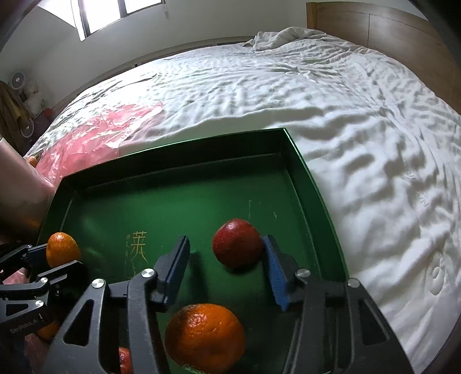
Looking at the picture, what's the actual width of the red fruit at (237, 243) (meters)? 0.031 m
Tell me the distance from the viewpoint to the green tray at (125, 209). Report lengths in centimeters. 16.2 cm
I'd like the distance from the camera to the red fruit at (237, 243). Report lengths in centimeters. 10.3 cm
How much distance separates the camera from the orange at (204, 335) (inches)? 2.5 in
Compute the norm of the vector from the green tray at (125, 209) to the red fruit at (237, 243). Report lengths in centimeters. 12.6 cm
